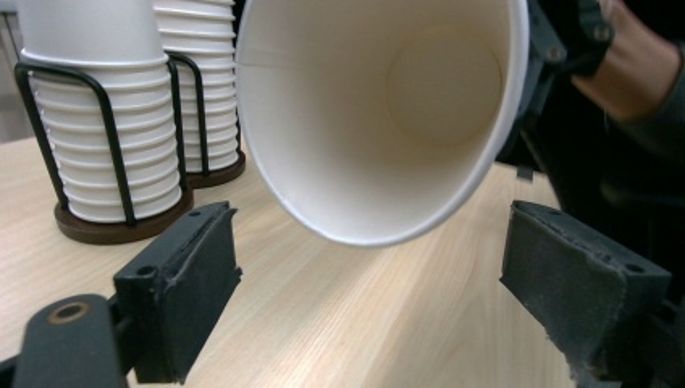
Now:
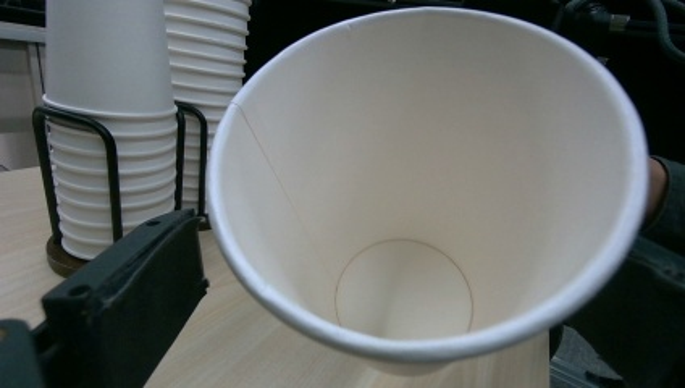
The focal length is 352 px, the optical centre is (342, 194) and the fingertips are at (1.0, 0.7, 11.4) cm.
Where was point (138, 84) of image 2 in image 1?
[123, 30]
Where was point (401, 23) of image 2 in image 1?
out of view
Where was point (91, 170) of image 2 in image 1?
[87, 128]
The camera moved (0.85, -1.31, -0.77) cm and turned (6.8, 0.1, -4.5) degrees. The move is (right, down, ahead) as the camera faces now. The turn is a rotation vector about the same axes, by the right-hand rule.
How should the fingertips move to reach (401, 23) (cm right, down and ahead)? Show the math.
Match in image 1: out of view, so can't triangulate
Depth by eye ≈ 8.5 cm
Right of the camera = (x - centre x) * depth / focal length = (401 - 342) * 8.5 / 352 = 1.4 cm
Down from the camera = (y - centre y) * depth / focal length = (23 - 194) * 8.5 / 352 = -4.1 cm
From the fingertips = (right, down, depth) - fingertips = (1.4, -4.1, 8.5) - (1.0, 0.7, 11.4) = (0.4, -4.8, -2.9) cm
Between the fingers? no
